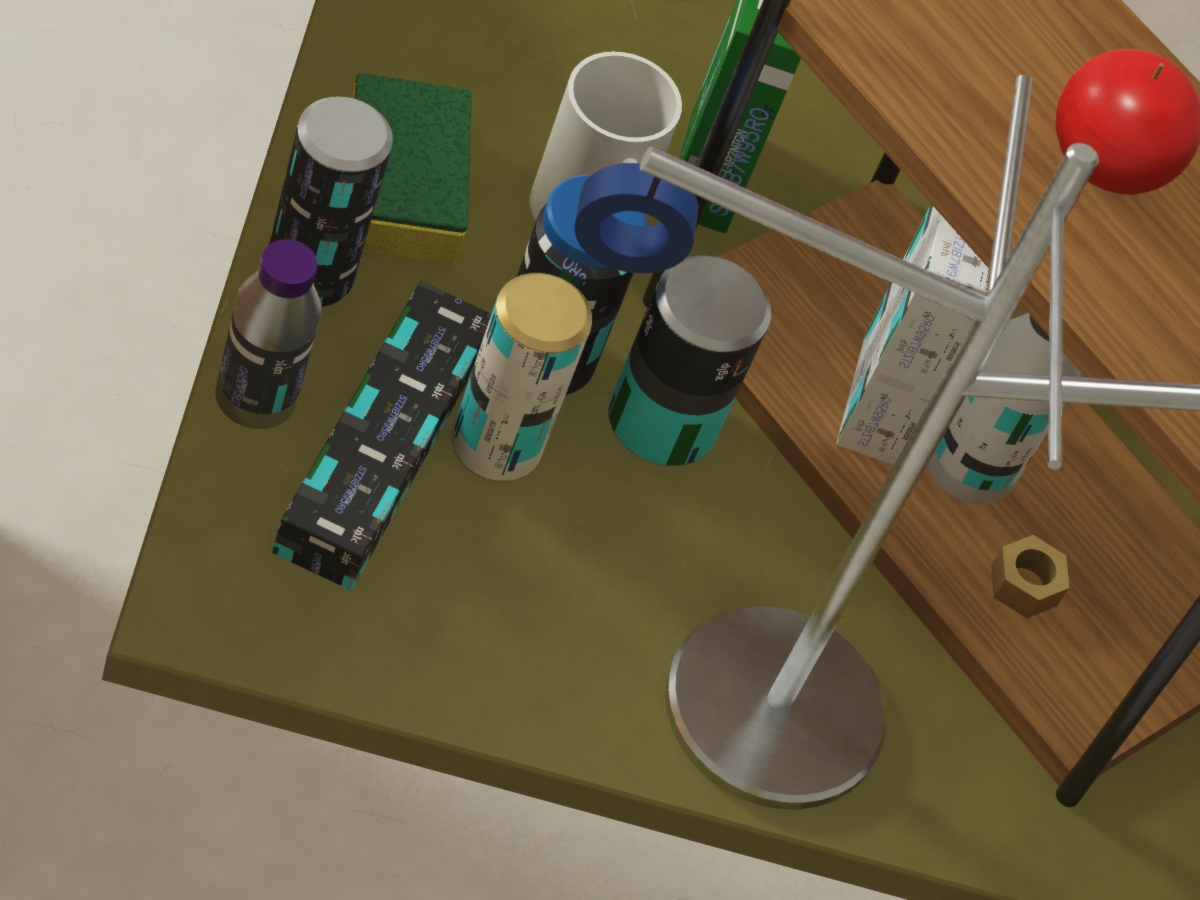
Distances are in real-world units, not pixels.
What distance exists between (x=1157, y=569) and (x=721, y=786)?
31.5 cm

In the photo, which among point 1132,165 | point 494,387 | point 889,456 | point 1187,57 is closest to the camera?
point 1132,165

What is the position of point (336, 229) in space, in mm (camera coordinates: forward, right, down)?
(1760, -148, -124)

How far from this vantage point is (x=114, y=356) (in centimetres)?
287.9

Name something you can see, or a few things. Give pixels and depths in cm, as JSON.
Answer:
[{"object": "bottle", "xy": [270, 338], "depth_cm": 169.7}]

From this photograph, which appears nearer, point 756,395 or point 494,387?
point 494,387

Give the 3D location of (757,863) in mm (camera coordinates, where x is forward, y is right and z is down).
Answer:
(2735, 137, 360)

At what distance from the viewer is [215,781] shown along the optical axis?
2657mm

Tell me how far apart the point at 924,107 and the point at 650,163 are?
0.30 metres

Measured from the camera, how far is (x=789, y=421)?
183.6 centimetres

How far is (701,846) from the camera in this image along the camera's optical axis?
2.73 metres

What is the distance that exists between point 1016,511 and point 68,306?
130.1 cm

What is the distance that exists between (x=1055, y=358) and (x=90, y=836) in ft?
4.86

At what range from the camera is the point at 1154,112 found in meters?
1.59

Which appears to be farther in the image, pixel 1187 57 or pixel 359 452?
pixel 1187 57

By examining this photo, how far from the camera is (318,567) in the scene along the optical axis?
5.625ft

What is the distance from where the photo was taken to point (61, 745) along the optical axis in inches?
104.01

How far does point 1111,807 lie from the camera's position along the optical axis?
1.76m
